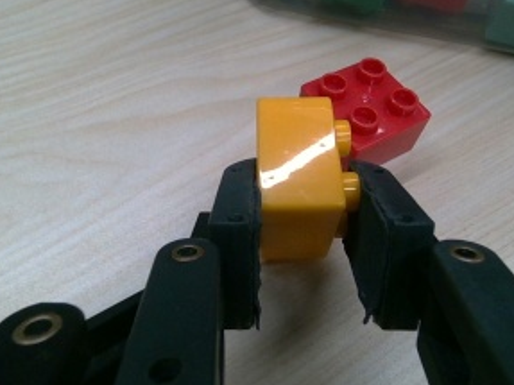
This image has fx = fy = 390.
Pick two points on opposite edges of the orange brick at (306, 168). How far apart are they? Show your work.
Real span ≈ 3.9 cm
Opposite edges: (303, 98), (311, 259)
Span in pixels = sqrt((311 - 303)^2 + (259 - 98)^2) = 161 px
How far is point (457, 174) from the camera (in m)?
0.138
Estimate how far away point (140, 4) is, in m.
0.184
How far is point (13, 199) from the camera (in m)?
0.126
